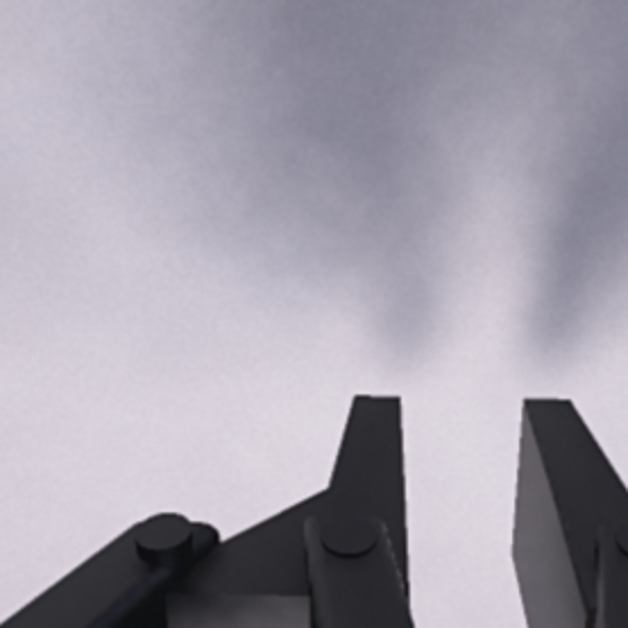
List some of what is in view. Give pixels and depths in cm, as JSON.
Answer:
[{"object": "tray", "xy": [334, 98], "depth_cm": 10.2}]

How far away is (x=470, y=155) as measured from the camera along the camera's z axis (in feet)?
0.34

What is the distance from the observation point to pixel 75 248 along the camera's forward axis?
114mm

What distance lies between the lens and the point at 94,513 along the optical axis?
0.434 feet

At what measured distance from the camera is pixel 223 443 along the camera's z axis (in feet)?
0.41

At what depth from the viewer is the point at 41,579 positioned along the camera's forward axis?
138 millimetres

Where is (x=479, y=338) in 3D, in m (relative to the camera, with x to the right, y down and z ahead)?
(0.023, 0.003, 0.114)

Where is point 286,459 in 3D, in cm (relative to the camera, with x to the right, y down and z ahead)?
(-0.4, 2.1, 12.5)

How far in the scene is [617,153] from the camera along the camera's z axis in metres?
0.10

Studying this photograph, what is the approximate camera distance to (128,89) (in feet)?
0.34

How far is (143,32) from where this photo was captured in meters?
0.10
